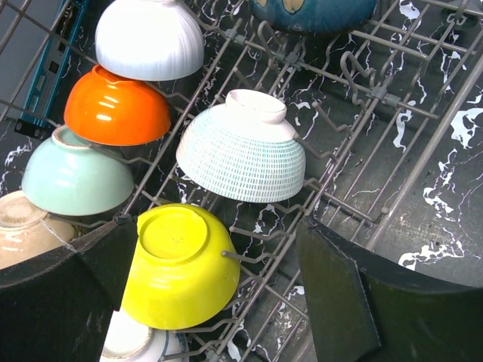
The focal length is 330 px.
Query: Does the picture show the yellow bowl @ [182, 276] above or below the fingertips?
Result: below
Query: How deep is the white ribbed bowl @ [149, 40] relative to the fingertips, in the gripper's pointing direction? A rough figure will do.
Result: 234 millimeters
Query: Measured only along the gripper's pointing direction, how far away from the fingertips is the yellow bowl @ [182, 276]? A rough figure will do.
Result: 22 millimeters
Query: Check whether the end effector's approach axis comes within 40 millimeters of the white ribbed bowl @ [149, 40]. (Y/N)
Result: N
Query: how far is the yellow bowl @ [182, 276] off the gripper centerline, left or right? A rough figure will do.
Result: 28 millimeters left
